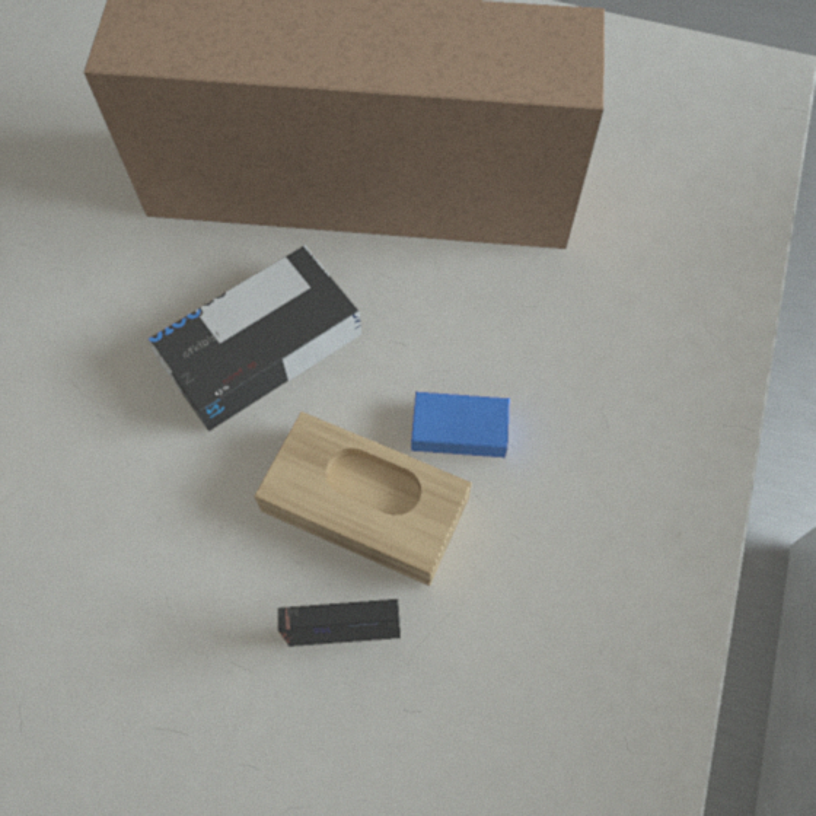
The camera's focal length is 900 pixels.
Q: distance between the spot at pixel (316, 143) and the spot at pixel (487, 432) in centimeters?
17.7

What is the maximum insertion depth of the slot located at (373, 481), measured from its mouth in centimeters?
1.0

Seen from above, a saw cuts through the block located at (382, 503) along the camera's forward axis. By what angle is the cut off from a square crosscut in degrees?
24

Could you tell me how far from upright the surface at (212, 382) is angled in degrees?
90

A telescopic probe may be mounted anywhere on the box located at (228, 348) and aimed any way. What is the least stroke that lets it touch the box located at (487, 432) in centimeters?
5.3

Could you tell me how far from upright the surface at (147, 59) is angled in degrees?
90

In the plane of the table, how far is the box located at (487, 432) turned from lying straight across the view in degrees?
5

